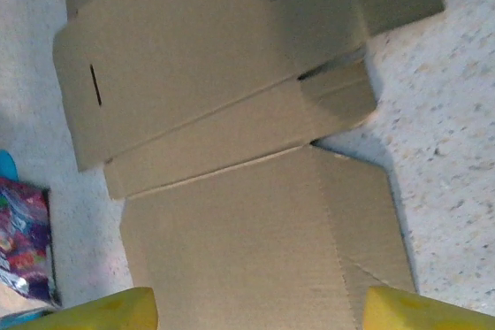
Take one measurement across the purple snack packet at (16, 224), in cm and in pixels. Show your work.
True span ≈ 14.7 cm
Edges: (11, 180), (24, 296)
Span in the image = sqrt((24 - 11)^2 + (296 - 180)^2) = 117 px
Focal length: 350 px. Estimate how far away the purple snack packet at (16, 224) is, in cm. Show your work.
Depth = focal length * true span / span in the image = 350 * 14.7 / 117 = 44.0 cm
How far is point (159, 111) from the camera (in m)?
0.294
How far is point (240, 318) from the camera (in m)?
0.269
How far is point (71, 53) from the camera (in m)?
0.360
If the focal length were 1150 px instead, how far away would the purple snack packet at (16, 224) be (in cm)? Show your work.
Depth = focal length * true span / span in the image = 1150 * 14.7 / 117 = 144.5 cm
